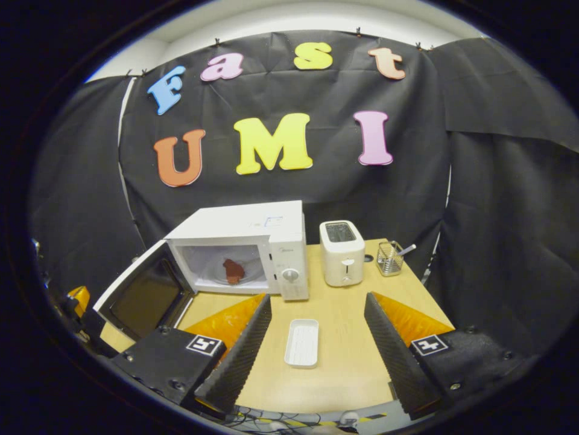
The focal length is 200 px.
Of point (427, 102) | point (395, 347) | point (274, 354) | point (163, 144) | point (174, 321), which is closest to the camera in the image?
point (395, 347)

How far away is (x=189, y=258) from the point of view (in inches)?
22.04

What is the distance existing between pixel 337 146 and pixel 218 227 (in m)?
0.647

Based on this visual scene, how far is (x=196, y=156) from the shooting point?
843mm

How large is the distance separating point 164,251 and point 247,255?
0.312 metres

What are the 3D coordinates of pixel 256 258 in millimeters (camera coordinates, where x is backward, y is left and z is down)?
(-667, 122, 163)

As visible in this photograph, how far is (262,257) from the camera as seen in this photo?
19.19 inches

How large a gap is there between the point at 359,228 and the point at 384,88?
33.45 inches

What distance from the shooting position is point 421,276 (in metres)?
0.994

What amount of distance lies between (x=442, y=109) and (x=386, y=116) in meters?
0.364

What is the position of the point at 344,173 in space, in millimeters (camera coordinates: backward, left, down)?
(-839, -249, -230)

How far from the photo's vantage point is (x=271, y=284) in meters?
0.522

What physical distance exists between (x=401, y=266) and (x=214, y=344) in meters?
0.714

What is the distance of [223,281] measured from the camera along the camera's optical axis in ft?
1.879

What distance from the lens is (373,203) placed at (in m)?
0.871

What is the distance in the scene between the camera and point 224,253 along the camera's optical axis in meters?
0.712

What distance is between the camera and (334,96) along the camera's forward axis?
72.9cm

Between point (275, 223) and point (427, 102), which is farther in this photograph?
point (427, 102)

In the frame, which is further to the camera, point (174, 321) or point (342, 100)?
point (342, 100)

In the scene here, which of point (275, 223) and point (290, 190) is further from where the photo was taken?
point (290, 190)

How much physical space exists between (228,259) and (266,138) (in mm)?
622

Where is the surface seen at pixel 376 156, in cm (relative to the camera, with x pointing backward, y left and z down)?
(-78.5, -39.4, -32.4)

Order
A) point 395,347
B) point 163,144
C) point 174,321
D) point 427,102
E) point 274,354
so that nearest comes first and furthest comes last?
point 395,347 < point 274,354 < point 174,321 < point 427,102 < point 163,144
